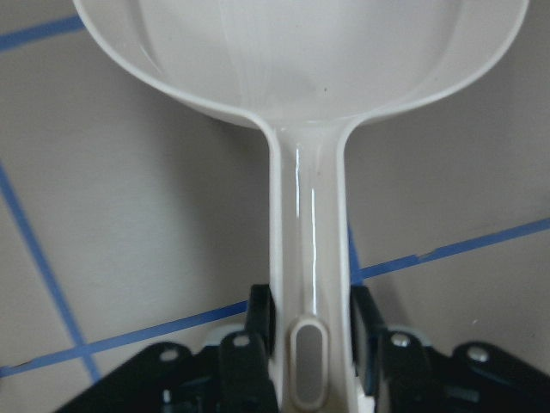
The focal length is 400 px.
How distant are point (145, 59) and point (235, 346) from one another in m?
0.153

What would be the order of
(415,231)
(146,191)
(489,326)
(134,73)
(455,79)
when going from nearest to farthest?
(134,73)
(455,79)
(146,191)
(415,231)
(489,326)

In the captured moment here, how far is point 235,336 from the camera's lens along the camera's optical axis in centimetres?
10.8

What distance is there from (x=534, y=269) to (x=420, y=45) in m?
0.228

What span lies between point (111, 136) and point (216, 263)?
0.119 meters

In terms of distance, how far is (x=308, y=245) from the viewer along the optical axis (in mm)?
160

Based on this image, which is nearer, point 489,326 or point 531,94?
point 531,94

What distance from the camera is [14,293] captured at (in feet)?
0.963

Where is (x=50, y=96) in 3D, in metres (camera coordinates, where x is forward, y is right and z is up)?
(0.267, -0.154, 0.073)

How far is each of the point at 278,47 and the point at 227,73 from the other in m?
0.032

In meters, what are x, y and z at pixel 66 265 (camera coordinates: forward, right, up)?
(0.294, -0.157, -0.044)

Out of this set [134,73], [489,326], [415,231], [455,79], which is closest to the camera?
[134,73]

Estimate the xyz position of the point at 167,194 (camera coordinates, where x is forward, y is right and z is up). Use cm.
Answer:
(29.0, -8.1, 0.8)

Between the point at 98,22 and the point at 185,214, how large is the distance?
0.151 metres

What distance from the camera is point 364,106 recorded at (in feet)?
0.727

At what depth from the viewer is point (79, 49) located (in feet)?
0.866

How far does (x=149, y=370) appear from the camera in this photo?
9.7 centimetres

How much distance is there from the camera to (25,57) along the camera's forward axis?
0.849 feet

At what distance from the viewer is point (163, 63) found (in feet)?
0.682

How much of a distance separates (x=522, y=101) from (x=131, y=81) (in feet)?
0.943

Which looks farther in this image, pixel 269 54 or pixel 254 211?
pixel 254 211

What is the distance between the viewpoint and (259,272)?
0.307 meters
